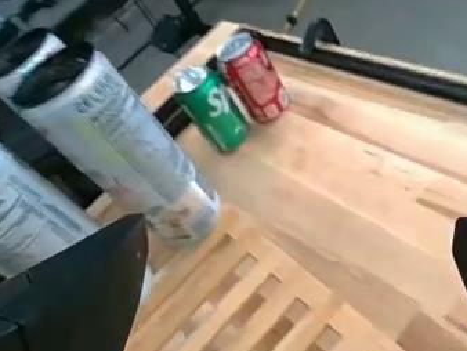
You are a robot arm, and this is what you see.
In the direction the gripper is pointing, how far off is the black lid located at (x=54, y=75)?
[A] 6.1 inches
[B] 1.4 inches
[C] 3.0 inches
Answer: [A] 6.1 inches
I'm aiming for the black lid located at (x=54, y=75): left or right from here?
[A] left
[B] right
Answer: [A] left
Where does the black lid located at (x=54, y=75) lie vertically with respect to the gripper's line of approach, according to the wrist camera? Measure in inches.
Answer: Up: 0.4 inches
